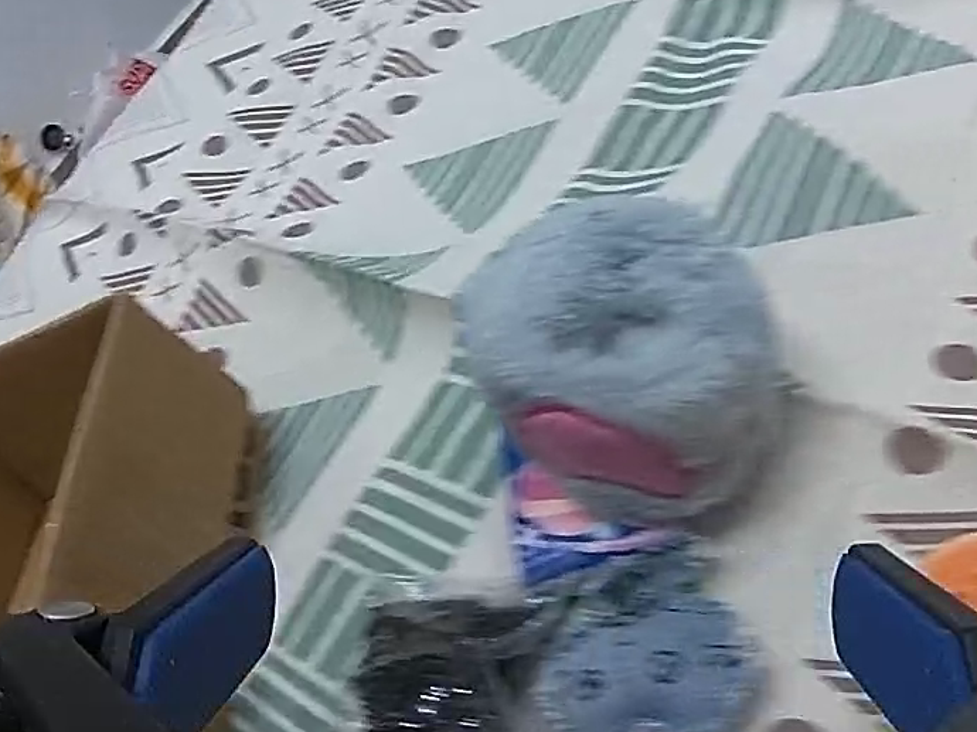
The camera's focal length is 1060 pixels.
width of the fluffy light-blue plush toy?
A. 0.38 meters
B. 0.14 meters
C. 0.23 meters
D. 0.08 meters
D
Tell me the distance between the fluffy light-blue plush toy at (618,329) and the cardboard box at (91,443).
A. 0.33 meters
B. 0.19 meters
B
